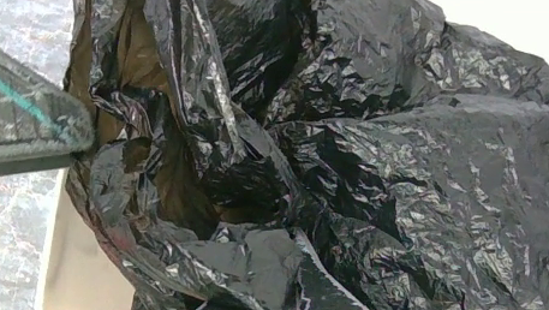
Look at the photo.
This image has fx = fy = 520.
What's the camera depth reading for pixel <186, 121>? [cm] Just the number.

13.3

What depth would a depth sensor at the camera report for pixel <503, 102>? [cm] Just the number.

19.7

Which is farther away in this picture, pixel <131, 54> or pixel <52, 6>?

pixel <52, 6>

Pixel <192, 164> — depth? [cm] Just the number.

13.7

